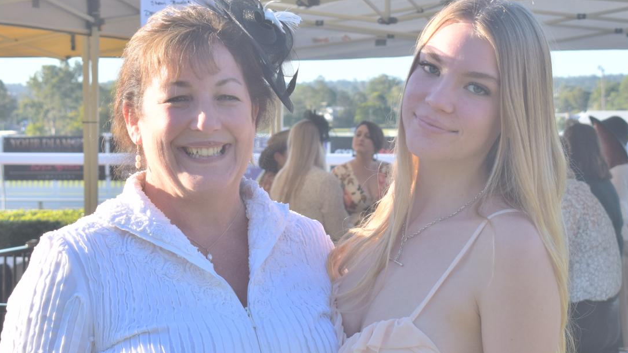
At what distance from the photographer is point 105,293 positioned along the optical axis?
1.51 m

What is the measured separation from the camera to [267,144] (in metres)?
6.45

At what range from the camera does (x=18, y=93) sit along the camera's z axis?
58195 millimetres

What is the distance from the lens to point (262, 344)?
158 centimetres

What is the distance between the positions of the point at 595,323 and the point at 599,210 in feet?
2.33

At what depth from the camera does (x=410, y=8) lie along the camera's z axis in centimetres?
702

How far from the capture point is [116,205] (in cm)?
168

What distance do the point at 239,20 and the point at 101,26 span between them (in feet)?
16.9

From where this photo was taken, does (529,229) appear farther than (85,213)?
No

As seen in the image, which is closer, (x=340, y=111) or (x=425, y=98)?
(x=425, y=98)

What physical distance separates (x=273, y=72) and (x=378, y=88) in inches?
1530

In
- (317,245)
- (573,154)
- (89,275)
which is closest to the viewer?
(89,275)

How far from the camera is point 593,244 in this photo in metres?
4.22

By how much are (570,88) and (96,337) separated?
170 feet

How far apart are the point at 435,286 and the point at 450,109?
0.43 m

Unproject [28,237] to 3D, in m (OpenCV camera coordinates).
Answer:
(-3.93, 0.84, 9.66)

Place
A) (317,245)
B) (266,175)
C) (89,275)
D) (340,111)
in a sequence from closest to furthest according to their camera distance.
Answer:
(89,275)
(317,245)
(266,175)
(340,111)

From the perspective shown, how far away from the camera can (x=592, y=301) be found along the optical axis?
13.4 feet

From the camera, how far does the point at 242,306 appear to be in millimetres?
1650

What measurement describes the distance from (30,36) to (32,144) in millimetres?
13925

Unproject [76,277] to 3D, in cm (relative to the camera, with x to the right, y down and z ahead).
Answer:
(-50, 21, 149)

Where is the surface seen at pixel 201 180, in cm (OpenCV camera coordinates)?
(-27, 1, 169)

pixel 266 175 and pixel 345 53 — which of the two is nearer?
pixel 266 175
